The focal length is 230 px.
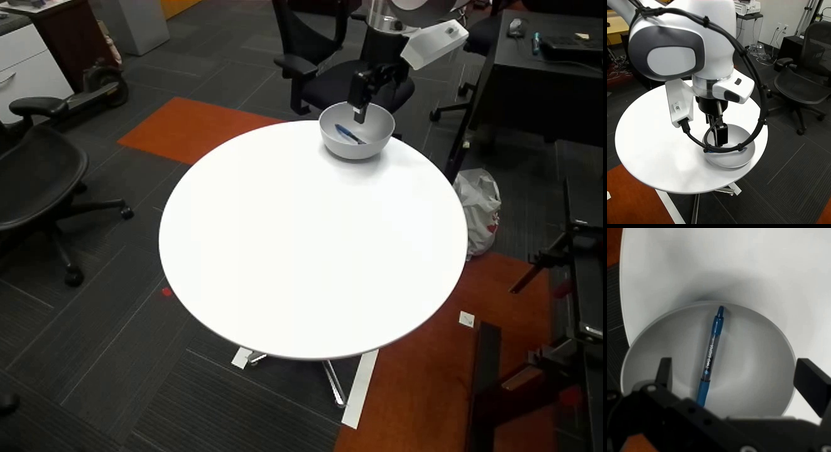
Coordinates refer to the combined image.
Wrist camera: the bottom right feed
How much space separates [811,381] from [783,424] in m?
0.059

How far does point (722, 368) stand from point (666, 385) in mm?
168

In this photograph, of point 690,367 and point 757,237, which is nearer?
point 757,237

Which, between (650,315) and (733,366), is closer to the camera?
(650,315)

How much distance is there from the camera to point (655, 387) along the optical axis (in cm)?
11.3

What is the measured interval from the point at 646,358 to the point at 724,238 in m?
0.146

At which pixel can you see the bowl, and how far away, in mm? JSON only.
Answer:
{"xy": [753, 358], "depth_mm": 280}

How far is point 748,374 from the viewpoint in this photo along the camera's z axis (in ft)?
0.946

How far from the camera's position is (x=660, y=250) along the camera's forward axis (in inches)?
8.89

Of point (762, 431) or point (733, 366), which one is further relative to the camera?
point (733, 366)

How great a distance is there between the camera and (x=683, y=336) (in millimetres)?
264

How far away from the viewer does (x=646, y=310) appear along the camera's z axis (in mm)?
246

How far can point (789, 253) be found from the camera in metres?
0.248

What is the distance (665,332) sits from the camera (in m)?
0.242

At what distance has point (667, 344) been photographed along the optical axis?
258 millimetres

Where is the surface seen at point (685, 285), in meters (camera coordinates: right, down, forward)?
(-0.037, -0.059, 0.245)

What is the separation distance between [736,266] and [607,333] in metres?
0.884

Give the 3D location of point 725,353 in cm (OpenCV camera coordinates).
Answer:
(0.8, 1.7, 28.1)
